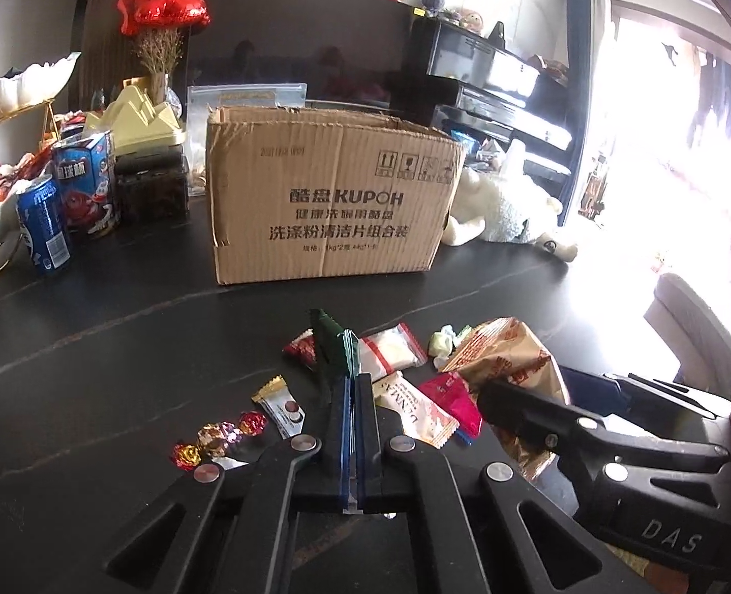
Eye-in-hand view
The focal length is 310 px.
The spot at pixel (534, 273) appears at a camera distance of 42.8 centimetres.
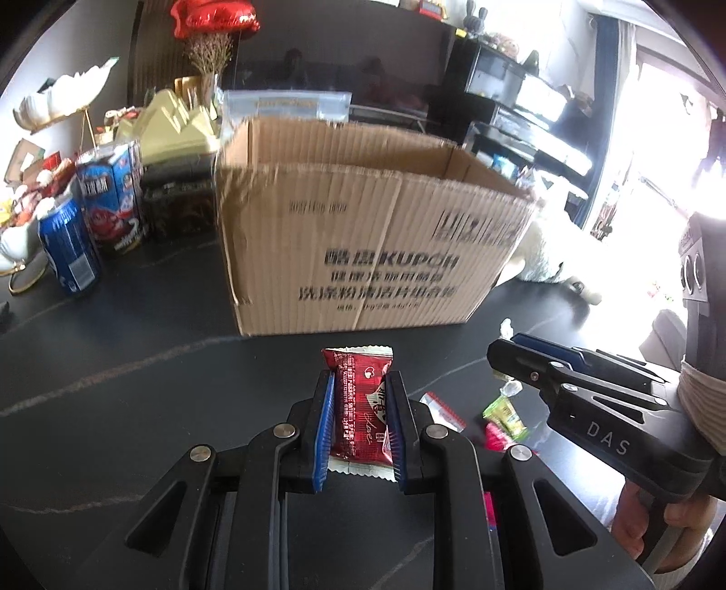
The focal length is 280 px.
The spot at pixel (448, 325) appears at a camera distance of 28.5 centimetres.
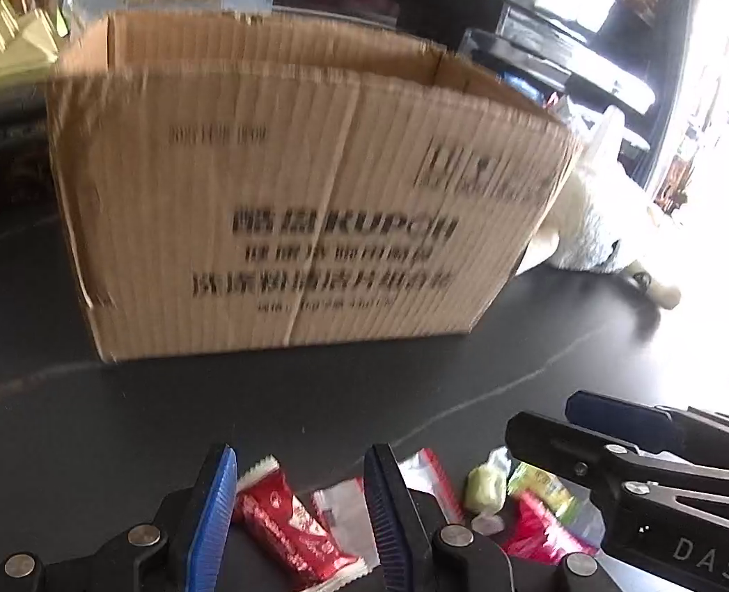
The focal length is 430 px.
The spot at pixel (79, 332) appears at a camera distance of 19.9 centimetres.
